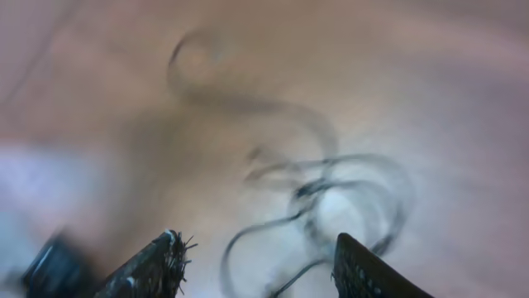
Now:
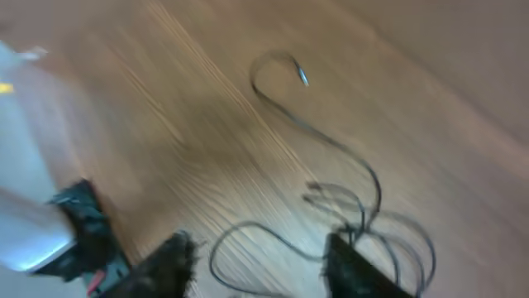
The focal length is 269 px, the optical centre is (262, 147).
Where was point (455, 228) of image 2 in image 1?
[417, 146]
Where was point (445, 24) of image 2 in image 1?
out of view
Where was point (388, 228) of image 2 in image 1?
[350, 173]
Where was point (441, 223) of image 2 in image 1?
[402, 146]
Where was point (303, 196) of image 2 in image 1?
[251, 174]
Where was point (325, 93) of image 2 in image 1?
[244, 58]
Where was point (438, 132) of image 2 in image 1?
[373, 49]
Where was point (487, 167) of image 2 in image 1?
[436, 65]
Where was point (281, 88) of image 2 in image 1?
[200, 72]
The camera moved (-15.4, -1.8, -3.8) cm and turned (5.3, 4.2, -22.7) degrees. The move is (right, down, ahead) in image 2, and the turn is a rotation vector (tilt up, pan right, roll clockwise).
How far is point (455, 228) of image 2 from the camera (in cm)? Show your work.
Match in image 1: (417, 146)
Lens distortion: small
With the camera's turn undone = (417, 146) rotated by (-5.3, -4.2, 22.7) degrees = (378, 225)
Shift in x = 378 - 455 = -77 px
Pixels from centre = 378 - 262 = 116 px
Depth = (focal length · move right - pixels from centre · move ahead) / shift = (269 · (-15.4) - 116 · (-3.8)) / (-77) = (-4142.6 - (-440.8)) / (-77) = -3701.8 / (-77) = 48.1 cm
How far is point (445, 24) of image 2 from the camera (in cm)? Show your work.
Match in image 1: out of view, so can't triangulate
Depth ≈ 62.4 cm
